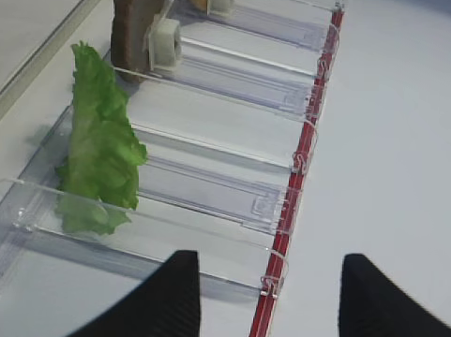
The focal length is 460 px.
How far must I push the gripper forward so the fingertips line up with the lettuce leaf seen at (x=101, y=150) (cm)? 15
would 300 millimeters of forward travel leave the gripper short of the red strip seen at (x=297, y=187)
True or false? False
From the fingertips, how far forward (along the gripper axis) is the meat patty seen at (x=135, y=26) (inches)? 10
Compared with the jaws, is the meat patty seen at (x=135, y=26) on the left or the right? left
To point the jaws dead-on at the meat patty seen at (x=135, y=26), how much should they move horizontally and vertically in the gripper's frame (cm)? left: 10; up: 5
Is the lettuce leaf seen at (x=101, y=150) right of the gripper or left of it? left
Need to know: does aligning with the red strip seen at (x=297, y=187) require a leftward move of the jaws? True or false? False
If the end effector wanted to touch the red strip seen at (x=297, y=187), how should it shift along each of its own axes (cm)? right: 2; down: 7; forward: 22
